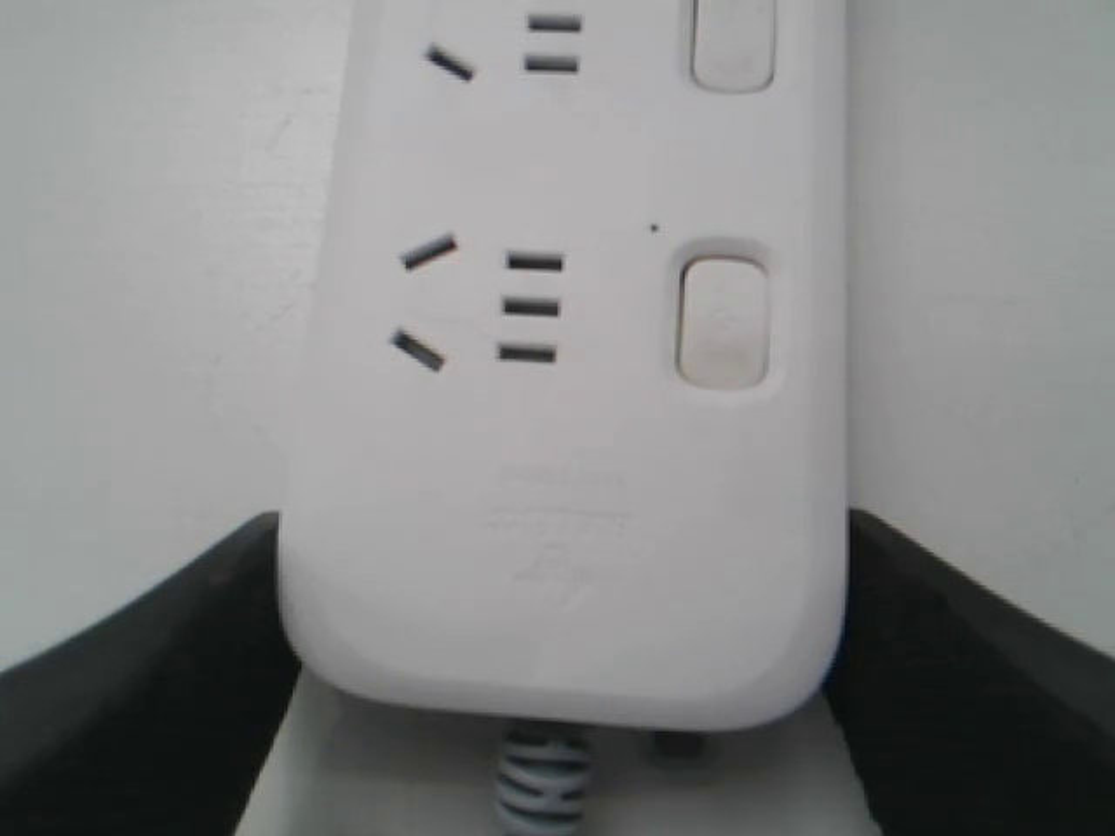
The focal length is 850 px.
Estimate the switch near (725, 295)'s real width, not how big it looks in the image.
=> It measures about 1.1 cm.
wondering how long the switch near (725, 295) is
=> Estimated 1.7 cm.
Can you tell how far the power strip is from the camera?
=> Looks like 10.2 cm.
